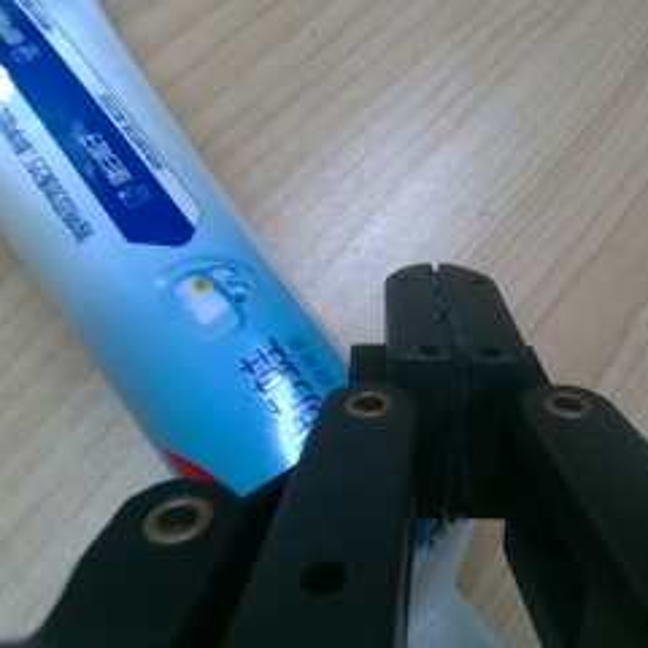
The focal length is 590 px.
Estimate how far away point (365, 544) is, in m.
0.054
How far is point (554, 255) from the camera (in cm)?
14.7
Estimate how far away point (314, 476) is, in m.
0.063
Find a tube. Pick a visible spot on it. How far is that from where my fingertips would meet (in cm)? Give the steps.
Where the fingertips would meet: pixel (449, 334), depth ≈ 11.2 cm
Tube: pixel (114, 249), depth ≈ 10.1 cm
Forward = object depth − fingertip depth = 10.1 − 11.2 = -1.1 cm
Right of the fingertips ≈ -5.9 cm
Down from the fingertips ≈ -1.5 cm
Total distance = √(forward² + right² + down²) = √((-1.1)² + (-5.9)² + (-1.5)²) = 6.2 cm
